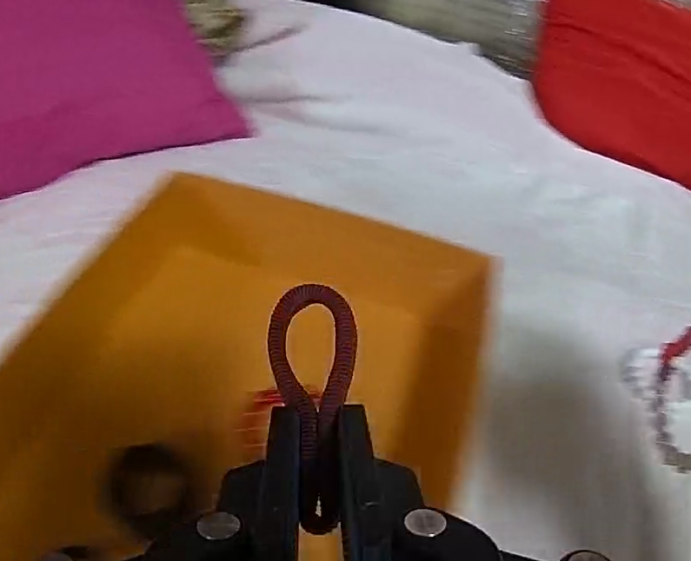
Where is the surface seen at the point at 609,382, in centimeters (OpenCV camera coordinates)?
(17.8, 6.7, 32.4)

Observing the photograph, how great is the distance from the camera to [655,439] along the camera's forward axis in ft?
0.95

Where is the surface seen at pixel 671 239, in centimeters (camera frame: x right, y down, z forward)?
(36.3, -4.6, 51.5)

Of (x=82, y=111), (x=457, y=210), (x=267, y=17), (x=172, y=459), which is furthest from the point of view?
(x=267, y=17)

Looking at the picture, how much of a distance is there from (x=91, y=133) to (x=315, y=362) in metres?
0.28

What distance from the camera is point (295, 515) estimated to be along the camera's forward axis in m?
0.08

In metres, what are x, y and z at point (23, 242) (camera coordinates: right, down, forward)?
(-0.230, -0.028, 0.335)

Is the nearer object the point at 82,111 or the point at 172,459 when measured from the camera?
the point at 172,459

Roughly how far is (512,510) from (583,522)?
0.139 ft

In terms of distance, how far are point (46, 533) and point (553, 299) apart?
1.176ft

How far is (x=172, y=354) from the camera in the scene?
10.88 inches

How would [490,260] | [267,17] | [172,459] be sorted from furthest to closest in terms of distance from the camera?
[267,17]
[490,260]
[172,459]

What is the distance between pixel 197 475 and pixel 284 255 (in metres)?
0.14

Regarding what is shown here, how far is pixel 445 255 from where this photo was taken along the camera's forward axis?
0.29m

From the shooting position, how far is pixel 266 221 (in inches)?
12.16

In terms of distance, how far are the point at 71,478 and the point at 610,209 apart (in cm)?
55.8

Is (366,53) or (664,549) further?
(366,53)

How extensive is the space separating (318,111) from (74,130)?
0.29 meters

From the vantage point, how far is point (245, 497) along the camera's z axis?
8.6cm

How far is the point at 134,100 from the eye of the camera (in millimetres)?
424

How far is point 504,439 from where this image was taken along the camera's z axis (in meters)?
0.28

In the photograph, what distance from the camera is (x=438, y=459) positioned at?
20.9 centimetres
